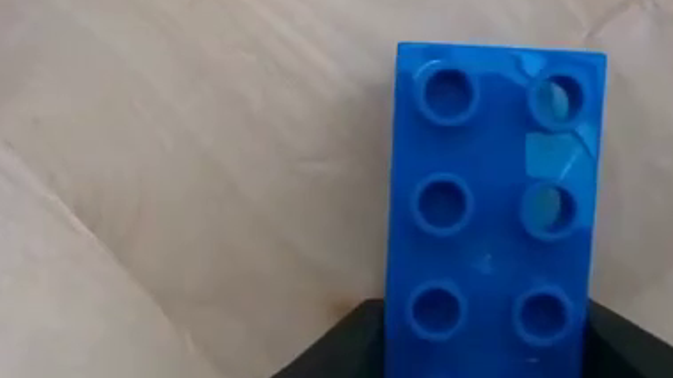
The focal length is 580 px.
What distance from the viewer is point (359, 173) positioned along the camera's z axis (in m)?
0.103

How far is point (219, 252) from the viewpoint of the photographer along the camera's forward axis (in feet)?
0.347

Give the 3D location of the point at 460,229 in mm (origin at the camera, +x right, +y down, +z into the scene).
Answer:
(19, 6, 85)

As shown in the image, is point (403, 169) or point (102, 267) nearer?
point (403, 169)

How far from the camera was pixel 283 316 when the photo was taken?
105 mm

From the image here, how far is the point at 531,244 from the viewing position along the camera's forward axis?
0.084 m

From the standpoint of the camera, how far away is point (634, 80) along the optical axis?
9.8 centimetres

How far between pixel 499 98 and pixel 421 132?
0.013m

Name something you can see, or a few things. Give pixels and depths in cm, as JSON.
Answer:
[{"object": "blue block", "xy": [494, 247], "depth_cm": 8.5}]

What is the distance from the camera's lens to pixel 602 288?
100 mm

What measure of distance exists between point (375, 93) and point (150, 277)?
0.052 metres

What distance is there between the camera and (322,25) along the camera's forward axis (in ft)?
0.335

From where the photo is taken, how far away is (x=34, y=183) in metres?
0.108

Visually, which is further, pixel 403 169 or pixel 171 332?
pixel 171 332

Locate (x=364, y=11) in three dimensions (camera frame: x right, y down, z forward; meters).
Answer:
(0.005, -0.031, 0.101)

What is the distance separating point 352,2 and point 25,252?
0.072 metres

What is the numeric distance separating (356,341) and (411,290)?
12mm
